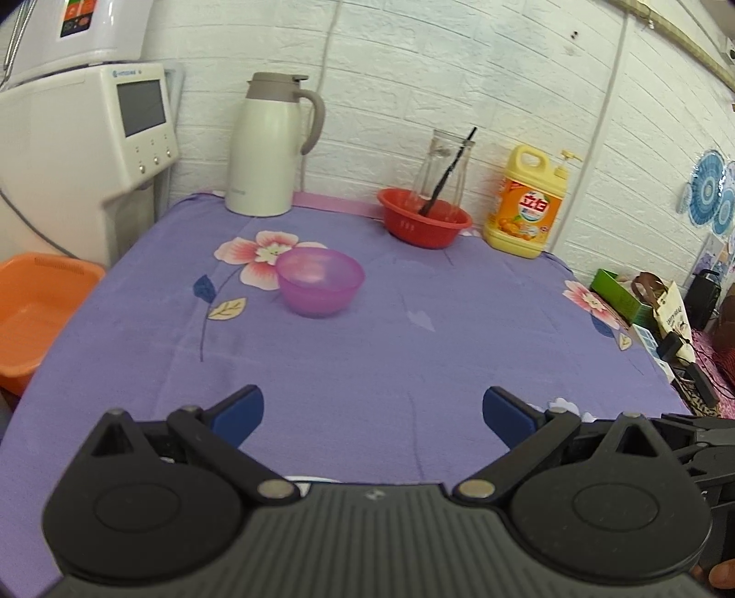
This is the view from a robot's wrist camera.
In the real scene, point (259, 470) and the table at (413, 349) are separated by 306 mm, point to point.
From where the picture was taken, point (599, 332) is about 503 mm away.
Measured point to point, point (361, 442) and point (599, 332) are 470 mm apart.
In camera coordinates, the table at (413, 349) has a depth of 364 mm.
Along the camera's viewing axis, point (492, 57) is 552 mm out.
